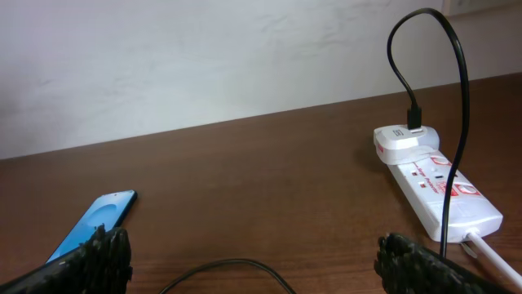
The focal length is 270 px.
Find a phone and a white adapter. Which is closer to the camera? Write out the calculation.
Phone: at (108, 211), depth ≈ 40.5 cm
White adapter: at (404, 145), depth ≈ 32.7 cm
Comparison: 32.7 < 40.5
Closer: white adapter
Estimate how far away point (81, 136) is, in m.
0.68
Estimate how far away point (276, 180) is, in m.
0.40
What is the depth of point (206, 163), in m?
0.49
